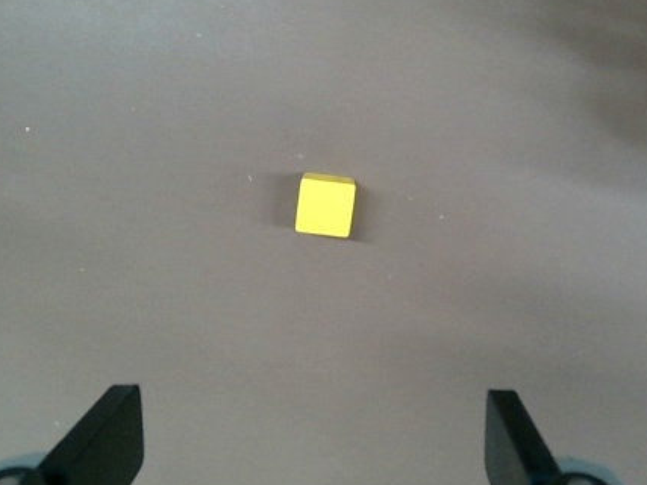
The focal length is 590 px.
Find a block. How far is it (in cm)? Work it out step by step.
Position in the image: (326, 206)
Opposite edges: (295, 201), (355, 209)
Span in the image = √((355 − 295)² + (209 − 201)²) = 61 px
True span ≈ 5.4 cm
Distance from the camera = focal length × true span / span in the image = 590 × 5.4 / 61 = 52.2 cm
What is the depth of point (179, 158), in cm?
57.2
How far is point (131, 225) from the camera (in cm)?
58.1
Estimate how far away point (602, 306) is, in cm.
59.9
